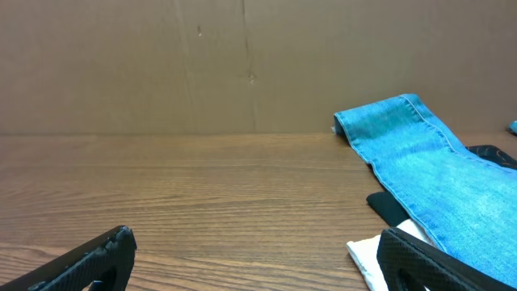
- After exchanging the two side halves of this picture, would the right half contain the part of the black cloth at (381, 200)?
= no
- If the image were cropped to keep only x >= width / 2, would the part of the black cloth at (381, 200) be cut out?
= no
